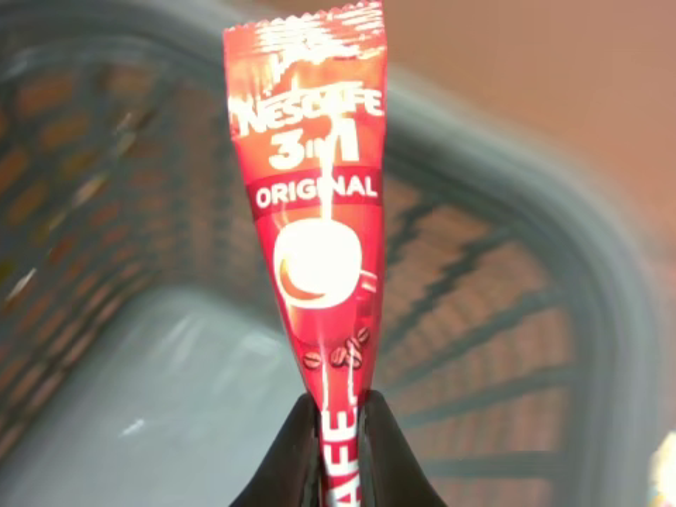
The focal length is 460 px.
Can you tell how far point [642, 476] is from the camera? 130 millimetres
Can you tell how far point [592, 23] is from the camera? 377 millimetres
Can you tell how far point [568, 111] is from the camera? 453 millimetres
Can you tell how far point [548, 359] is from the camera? 190 millimetres
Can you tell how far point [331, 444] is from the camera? 84 millimetres
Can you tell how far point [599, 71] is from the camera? 409 millimetres
